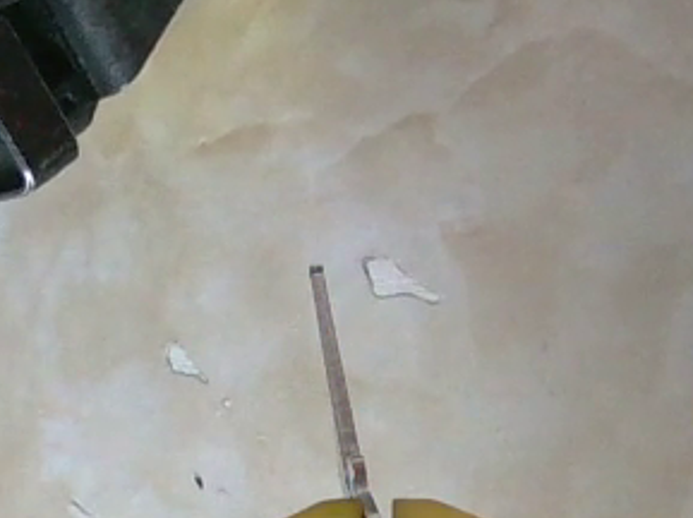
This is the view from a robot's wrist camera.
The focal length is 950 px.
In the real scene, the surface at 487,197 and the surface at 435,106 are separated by 0.8in, point to point.
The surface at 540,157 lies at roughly 6.2in from the camera.
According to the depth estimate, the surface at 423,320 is 6.6in from the camera.
